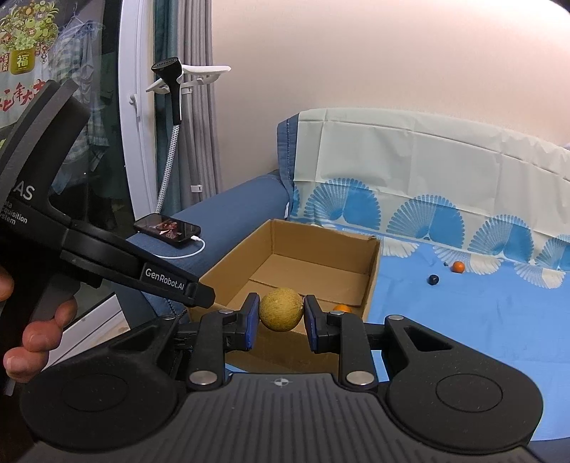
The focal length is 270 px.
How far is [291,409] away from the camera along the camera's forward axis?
4.8 centimetres

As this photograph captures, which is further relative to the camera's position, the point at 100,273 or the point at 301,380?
the point at 100,273

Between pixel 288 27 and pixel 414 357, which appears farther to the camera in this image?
pixel 288 27

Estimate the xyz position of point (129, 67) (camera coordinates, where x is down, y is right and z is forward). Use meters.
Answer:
(-0.793, -0.708, 0.899)

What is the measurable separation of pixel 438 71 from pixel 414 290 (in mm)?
784

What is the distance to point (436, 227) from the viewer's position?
0.770m

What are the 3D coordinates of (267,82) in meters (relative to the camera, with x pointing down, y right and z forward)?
(-0.674, -0.063, 1.013)

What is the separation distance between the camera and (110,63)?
0.898 metres

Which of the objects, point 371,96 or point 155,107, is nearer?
point 371,96

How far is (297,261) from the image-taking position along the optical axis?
2.257 ft

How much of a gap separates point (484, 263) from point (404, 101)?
0.635 metres

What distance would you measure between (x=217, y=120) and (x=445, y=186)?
105.0 cm

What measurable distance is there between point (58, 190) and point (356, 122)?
154.3 cm

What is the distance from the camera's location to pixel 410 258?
0.724 metres

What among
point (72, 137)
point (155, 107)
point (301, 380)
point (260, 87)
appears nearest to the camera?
point (301, 380)

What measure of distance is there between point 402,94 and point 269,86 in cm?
55.5

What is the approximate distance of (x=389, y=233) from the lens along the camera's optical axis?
83.8 centimetres

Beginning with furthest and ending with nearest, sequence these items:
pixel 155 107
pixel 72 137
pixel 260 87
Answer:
pixel 260 87 → pixel 155 107 → pixel 72 137

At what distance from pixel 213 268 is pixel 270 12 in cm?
109.6

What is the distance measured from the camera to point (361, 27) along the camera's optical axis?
29.45 inches

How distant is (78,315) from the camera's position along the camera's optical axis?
94.7 cm

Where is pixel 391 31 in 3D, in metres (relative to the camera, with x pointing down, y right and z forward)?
(-0.770, 0.407, 0.711)

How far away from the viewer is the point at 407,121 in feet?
2.413
